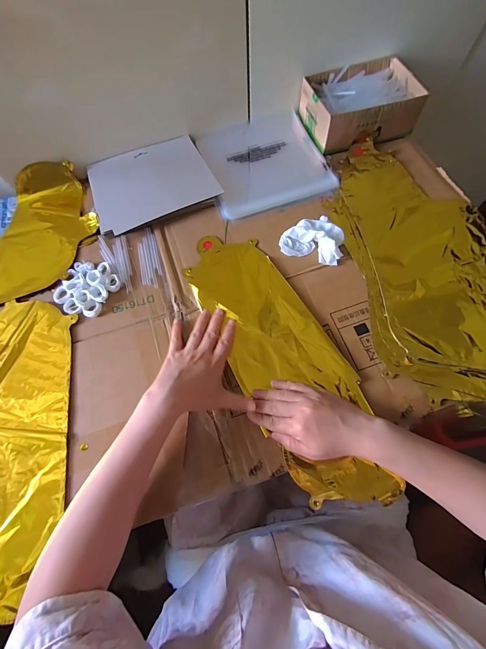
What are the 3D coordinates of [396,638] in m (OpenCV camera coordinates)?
(0.122, 0.248, 0.238)

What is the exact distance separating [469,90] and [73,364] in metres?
1.380

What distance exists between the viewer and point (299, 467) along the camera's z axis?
372 mm

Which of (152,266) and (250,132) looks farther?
(250,132)

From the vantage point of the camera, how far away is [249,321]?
1.435 feet

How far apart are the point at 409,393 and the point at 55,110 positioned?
2.437 ft

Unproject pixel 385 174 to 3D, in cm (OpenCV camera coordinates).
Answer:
(25.2, -26.4, 53.1)

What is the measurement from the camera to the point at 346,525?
1.437ft

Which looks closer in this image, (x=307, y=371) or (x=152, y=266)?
(x=307, y=371)

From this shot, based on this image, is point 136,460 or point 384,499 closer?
point 136,460

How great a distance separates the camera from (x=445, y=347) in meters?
0.413

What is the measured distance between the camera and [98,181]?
1.756 feet

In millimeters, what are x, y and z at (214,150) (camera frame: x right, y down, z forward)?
(-55, -332, 575)

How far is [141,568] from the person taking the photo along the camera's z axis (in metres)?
0.967

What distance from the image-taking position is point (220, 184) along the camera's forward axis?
0.535 metres

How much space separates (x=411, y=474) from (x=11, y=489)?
468mm

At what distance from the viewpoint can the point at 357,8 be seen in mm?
504

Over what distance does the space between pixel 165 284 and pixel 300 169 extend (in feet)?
1.055

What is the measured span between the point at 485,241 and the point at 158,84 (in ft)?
2.126

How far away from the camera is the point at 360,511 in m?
0.480

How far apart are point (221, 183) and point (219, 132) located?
0.137m

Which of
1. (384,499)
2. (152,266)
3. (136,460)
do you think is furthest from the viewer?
(152,266)

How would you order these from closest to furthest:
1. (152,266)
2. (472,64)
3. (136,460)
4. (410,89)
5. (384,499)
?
(136,460) → (384,499) → (152,266) → (410,89) → (472,64)
